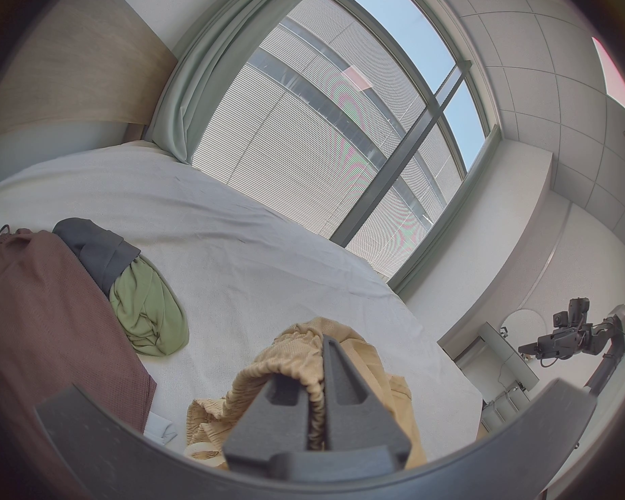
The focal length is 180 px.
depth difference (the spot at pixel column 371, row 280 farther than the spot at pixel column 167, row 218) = 0.81 m
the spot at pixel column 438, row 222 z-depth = 1.72 m
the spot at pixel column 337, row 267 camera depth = 0.92 m
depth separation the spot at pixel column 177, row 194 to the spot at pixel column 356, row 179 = 0.90 m
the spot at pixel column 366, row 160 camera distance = 1.32 m
